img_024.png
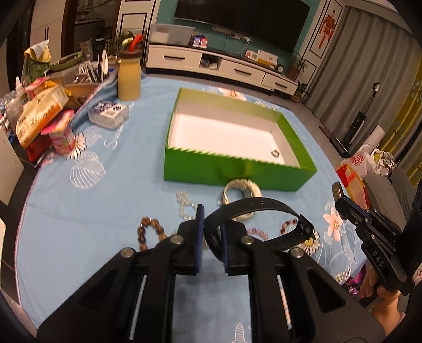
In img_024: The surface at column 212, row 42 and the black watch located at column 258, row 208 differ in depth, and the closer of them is the black watch located at column 258, row 208.
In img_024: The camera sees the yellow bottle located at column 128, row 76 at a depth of 33.2cm.
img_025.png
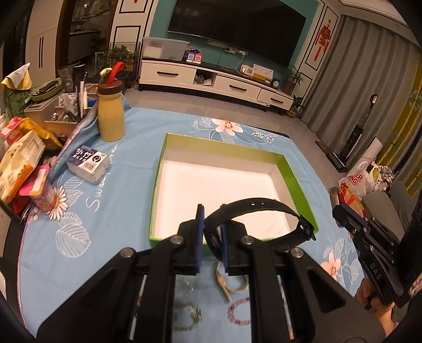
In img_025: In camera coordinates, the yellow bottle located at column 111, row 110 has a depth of 29.7cm.
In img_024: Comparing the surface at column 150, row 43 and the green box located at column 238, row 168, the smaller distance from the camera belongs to the green box located at column 238, row 168.
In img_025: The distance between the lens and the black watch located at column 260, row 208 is 10.5cm.
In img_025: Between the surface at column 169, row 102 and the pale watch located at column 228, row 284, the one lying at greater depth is the surface at column 169, row 102.
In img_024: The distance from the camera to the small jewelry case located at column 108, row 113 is 28.1cm.
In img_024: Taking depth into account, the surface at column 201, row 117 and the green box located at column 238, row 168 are 20.9cm apart.
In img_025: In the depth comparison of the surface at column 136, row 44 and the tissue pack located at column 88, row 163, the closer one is the tissue pack located at column 88, row 163.
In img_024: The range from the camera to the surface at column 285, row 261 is 6.5cm.
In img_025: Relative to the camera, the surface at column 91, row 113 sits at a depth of 28.0cm.
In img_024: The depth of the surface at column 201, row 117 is 39.6cm.
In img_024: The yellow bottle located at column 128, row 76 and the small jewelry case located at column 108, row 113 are 13.1cm apart.
